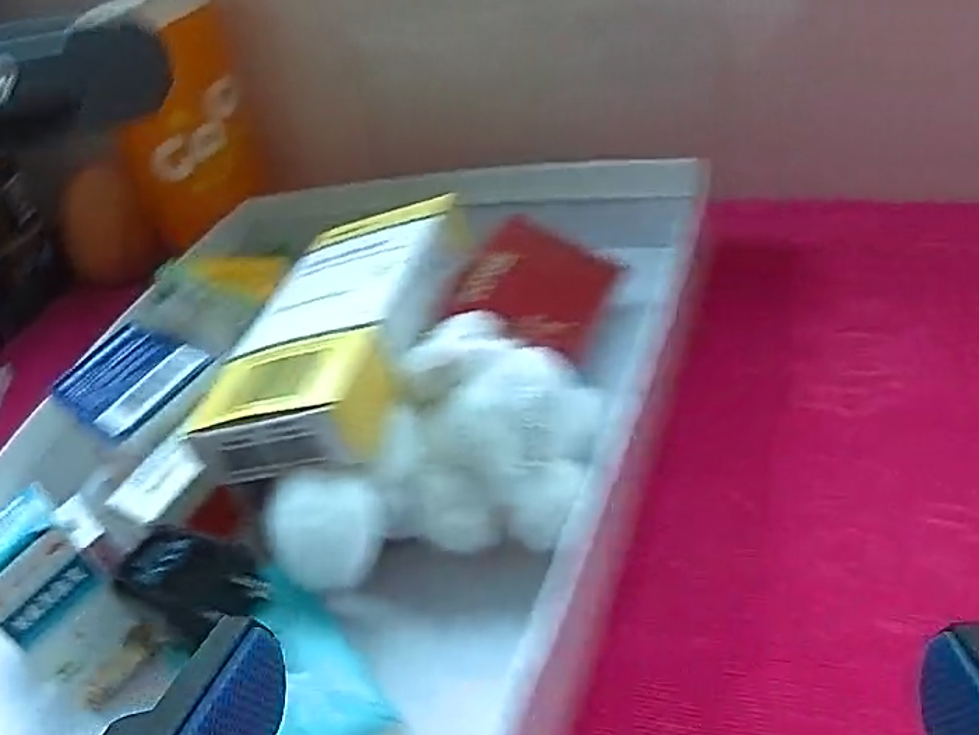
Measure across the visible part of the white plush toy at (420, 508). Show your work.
Actual size: about 8.9 cm
Opposite edges: (339, 590), (567, 362)
Size in the image = sqrt((567 - 339)^2 + (590 - 362)^2) = 322 px
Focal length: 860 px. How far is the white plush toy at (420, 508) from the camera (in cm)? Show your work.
Depth = focal length * actual size / size in the image = 860 * 8.9 / 322 = 23.8 cm
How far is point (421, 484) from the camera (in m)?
0.235
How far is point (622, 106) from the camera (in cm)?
39.5
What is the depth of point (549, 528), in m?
0.231
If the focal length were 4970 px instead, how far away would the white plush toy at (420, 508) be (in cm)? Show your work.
Depth = focal length * actual size / size in the image = 4970 * 8.9 / 322 = 137.4 cm
